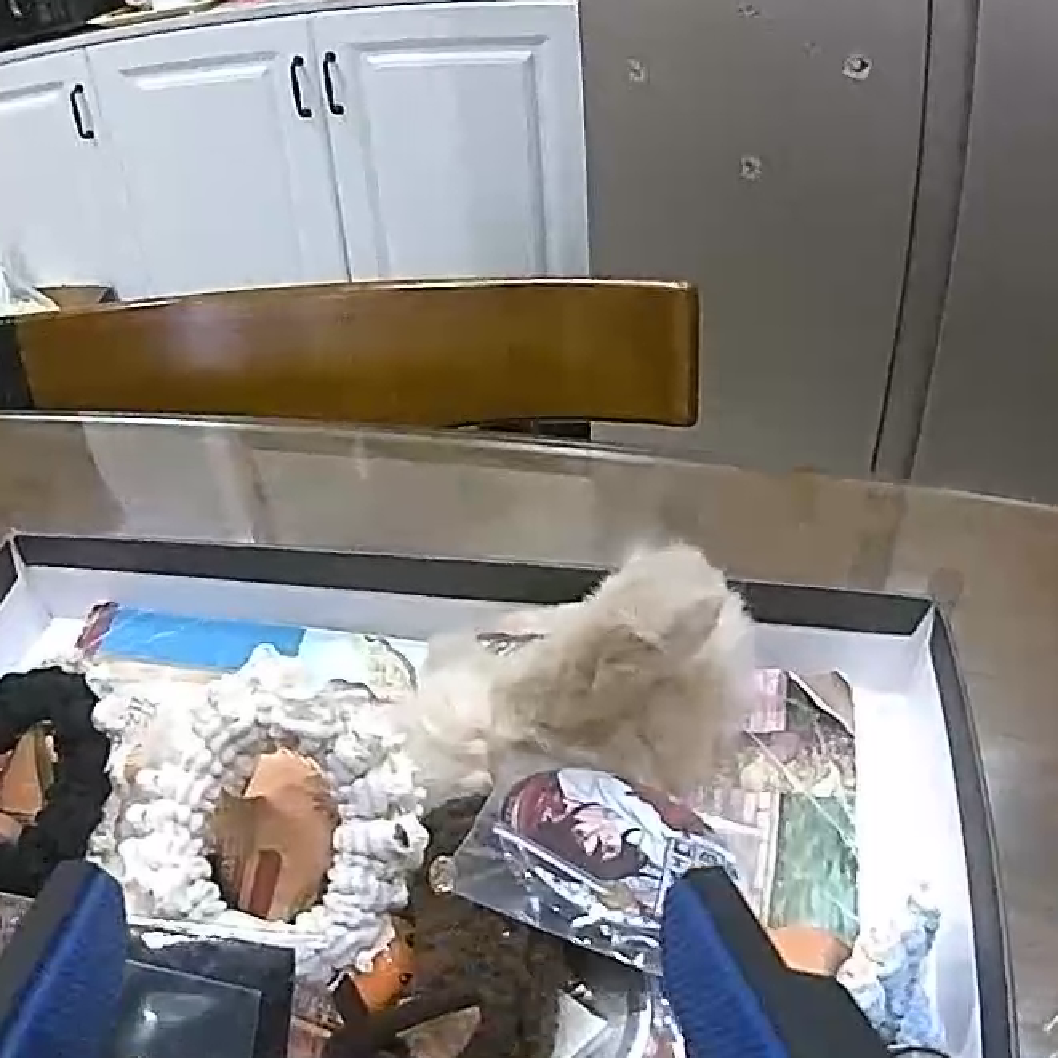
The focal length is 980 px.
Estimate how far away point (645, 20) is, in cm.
90.5
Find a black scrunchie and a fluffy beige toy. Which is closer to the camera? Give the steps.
Black scrunchie: at (28, 701), depth ≈ 23.8 cm
Fluffy beige toy: at (633, 679), depth ≈ 20.9 cm
Compare the depths: 20.9 < 23.8
Closer: fluffy beige toy
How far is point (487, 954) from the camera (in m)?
0.178
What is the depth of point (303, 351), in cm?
53.6
